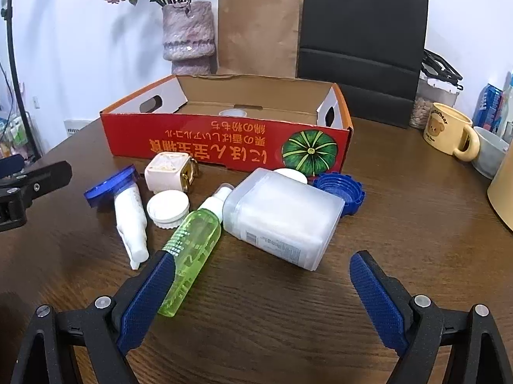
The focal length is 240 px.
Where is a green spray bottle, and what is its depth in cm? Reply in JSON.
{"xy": [193, 248], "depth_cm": 15.7}
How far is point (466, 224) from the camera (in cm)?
21.0
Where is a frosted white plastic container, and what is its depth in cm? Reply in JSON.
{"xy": [282, 217], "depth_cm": 17.0}
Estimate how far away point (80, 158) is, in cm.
30.3
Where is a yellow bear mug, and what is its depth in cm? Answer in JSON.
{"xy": [450, 135], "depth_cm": 33.6}
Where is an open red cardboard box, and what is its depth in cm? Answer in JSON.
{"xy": [228, 147], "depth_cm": 25.9}
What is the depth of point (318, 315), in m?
0.144
